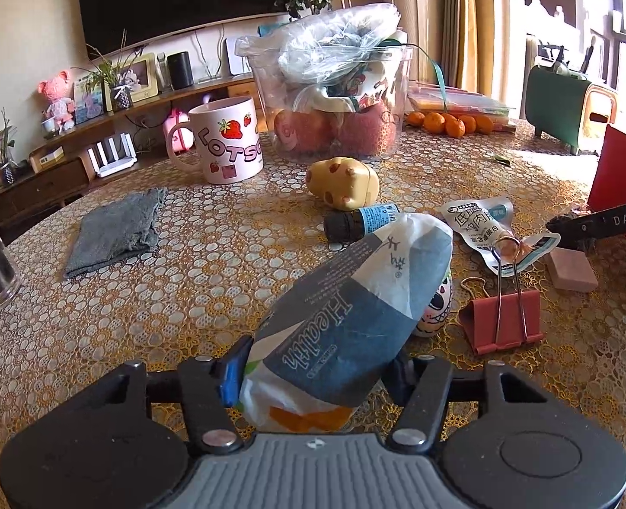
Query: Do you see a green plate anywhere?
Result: no
Query: Depth-wise, the spot at (190, 20) or the worktop at (188, 288): which comes first?
Result: the worktop at (188, 288)
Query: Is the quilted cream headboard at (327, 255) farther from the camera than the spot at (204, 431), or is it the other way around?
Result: can't see any quilted cream headboard
